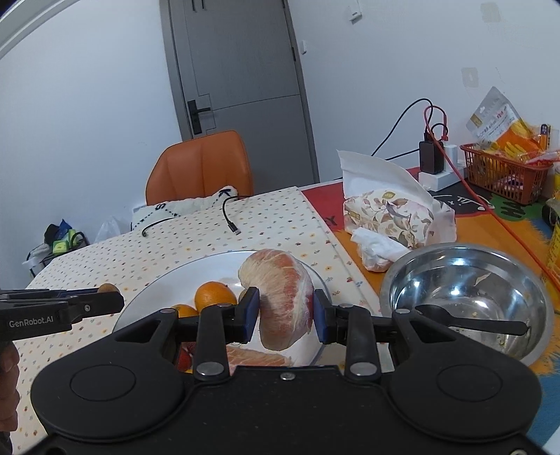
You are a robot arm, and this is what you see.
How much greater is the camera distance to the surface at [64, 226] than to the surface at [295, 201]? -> ~0.933 metres.
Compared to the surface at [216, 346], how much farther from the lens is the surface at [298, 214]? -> ~0.399 metres.
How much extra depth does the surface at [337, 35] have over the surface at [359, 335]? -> ~0.922 metres.
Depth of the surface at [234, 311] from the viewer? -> ~0.099 metres.
